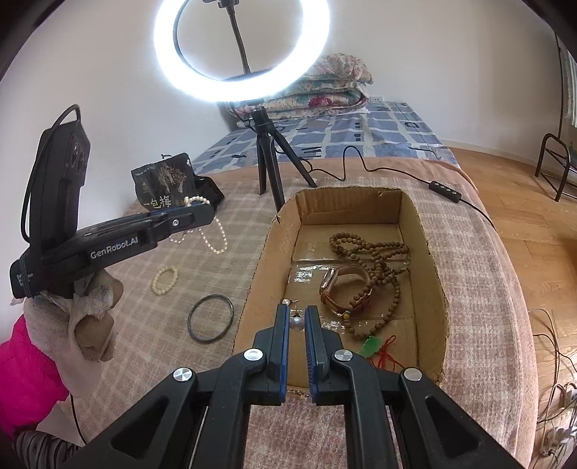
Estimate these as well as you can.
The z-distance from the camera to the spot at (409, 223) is 11 inches.
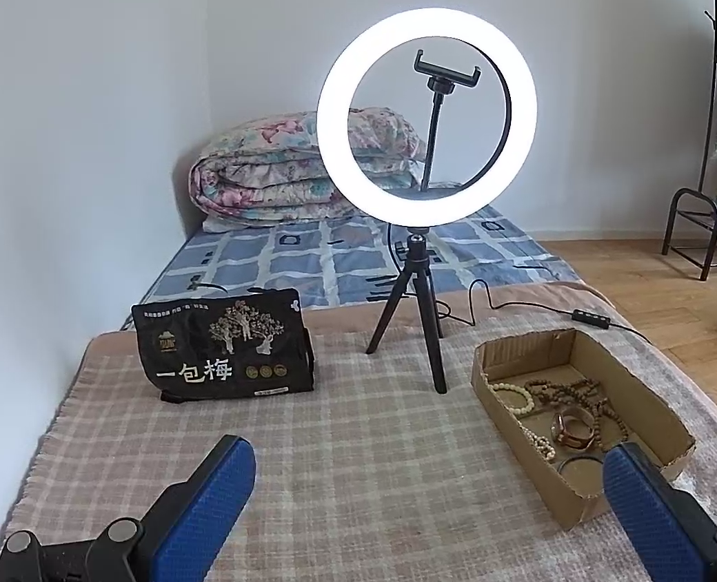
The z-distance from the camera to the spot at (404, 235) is 45 inches.
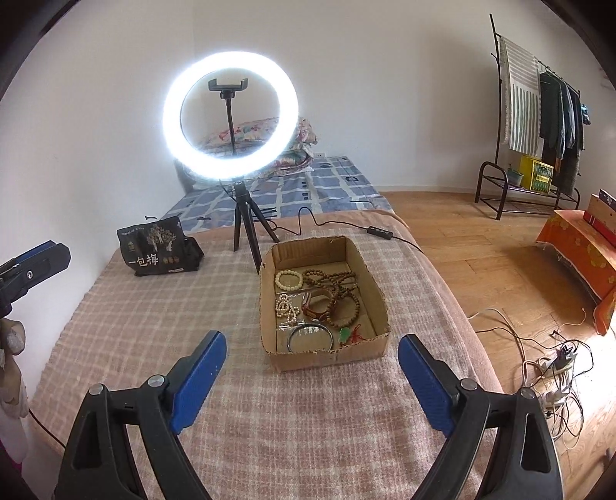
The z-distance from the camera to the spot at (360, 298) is 16 inches.
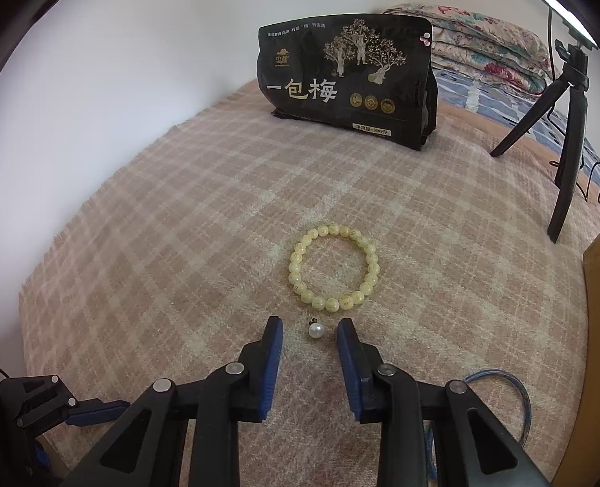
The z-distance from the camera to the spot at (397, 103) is 8 inches.
